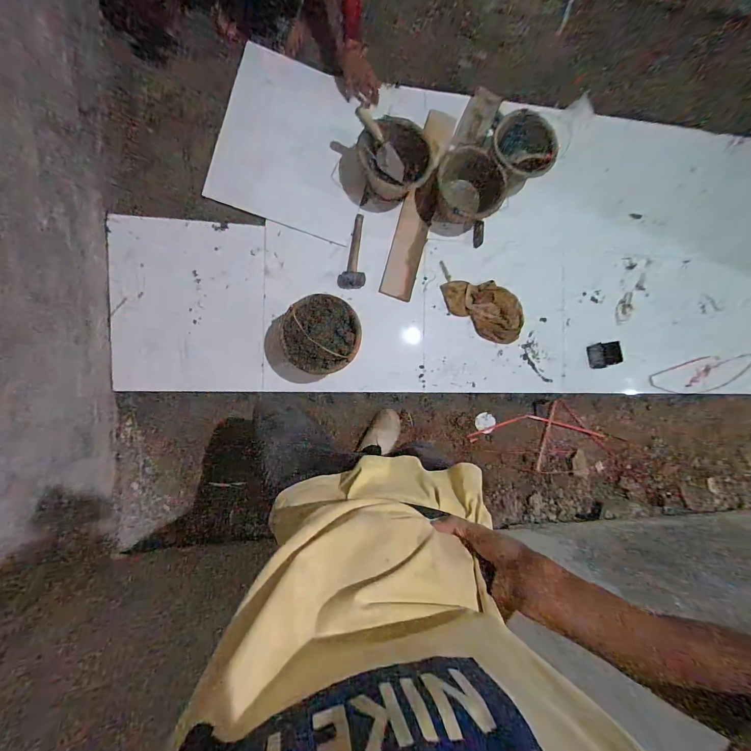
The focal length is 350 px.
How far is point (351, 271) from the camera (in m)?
1.238
